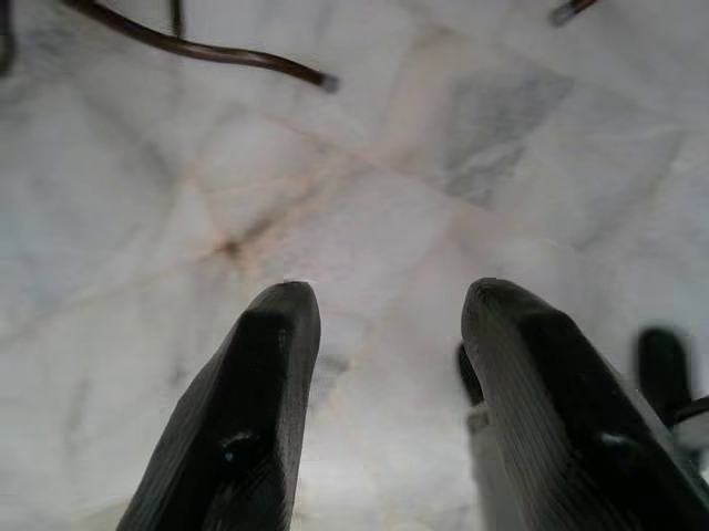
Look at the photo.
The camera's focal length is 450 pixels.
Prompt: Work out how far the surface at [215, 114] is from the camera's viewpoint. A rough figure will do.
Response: The camera is 80cm from the surface at [215, 114].

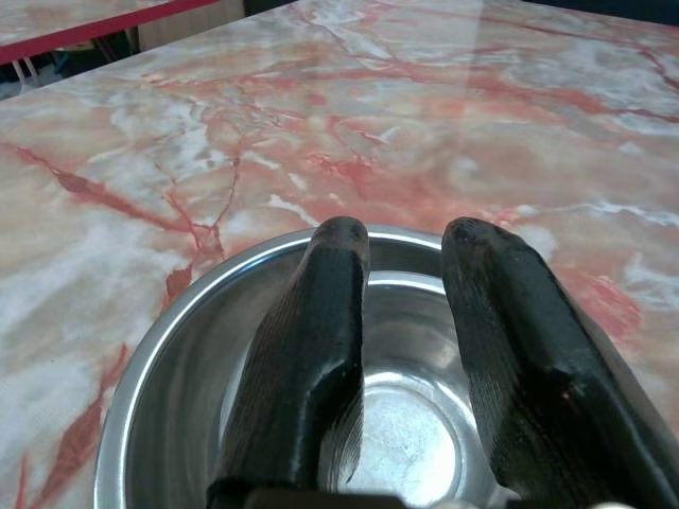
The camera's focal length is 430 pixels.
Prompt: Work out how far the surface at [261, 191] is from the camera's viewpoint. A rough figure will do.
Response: The camera is 30cm from the surface at [261, 191].

